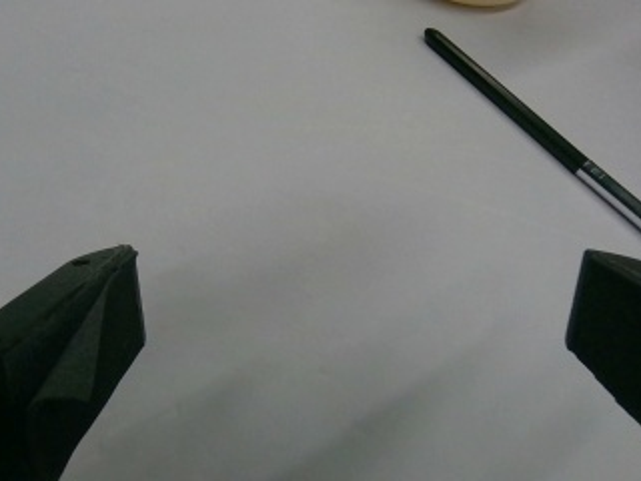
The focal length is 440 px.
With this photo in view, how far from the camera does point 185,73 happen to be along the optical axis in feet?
0.605

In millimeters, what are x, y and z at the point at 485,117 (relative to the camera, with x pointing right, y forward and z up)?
(76, 201, 57)

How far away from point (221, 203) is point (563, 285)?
12.5cm

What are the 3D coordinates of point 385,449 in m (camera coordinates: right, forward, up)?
(0.017, 0.117, -0.056)

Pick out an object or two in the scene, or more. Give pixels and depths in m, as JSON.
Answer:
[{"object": "brush", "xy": [551, 139], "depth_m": 0.194}]

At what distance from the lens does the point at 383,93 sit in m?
0.199

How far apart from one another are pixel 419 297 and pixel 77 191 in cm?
12.0

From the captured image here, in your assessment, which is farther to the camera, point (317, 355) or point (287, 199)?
point (287, 199)

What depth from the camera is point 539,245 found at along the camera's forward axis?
16.4 centimetres

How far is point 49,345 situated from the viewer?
0.196ft

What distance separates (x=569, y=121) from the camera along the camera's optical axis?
210 millimetres

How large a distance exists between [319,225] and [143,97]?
90 mm

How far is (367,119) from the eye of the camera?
0.614 feet

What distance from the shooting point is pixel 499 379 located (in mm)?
133

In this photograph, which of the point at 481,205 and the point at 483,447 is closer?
the point at 483,447

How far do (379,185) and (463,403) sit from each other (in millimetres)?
82

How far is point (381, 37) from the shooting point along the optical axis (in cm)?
22.3

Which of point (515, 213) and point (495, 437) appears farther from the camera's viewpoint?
point (515, 213)
